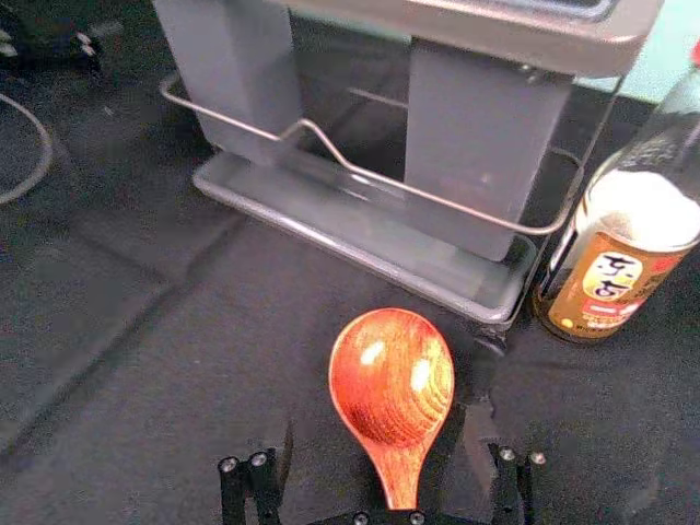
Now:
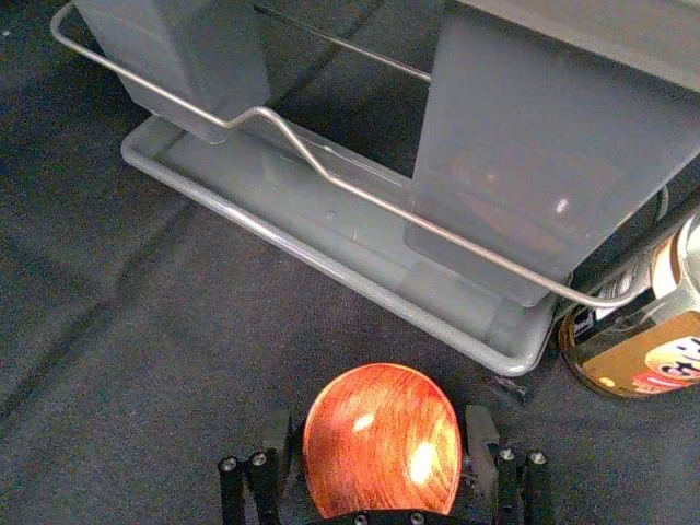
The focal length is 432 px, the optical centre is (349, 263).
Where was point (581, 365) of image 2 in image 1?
[548, 316]
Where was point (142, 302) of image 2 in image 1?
[205, 284]
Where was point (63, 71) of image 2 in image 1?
[148, 132]
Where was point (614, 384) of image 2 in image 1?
[572, 323]
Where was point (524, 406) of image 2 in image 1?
[506, 354]
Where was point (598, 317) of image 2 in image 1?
[552, 269]
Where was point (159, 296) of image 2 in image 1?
[218, 280]
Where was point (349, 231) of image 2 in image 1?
[365, 231]
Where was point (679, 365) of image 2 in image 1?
[604, 285]
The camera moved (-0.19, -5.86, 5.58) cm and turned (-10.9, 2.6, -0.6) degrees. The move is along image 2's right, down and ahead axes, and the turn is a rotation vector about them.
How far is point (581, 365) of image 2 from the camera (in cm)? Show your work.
In image 1: (548, 316)
Lens distortion: small
Without the rotation = (548, 316) rotated by (10.9, -2.6, 0.6) degrees = (524, 235)
Disparity in y = 235 - 365 = -130 px
Pixels from centre = 235 - 263 = -28 px
Depth = (focal length * move down - pixels from centre * move ahead) / disparity = (432 * (-5.86) - (-28) * 5.58) / (-130) = (-2531.52 - (-156.24)) / (-130) = -2375.28 / (-130) = 18.3 cm
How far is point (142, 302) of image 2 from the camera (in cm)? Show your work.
In image 1: (205, 284)
Lens distortion: small
Without the rotation = (205, 284) rotated by (10.9, -2.6, 0.6) degrees = (182, 199)
Disparity in y = 199 - 302 = -103 px
Pixels from centre = 199 - 263 = -64 px
Depth = (focal length * move down - pixels from centre * move ahead) / disparity = (432 * (-5.86) - (-64) * 5.58) / (-103) = (-2531.52 - (-357.12)) / (-103) = -2174.4 / (-103) = 21.1 cm
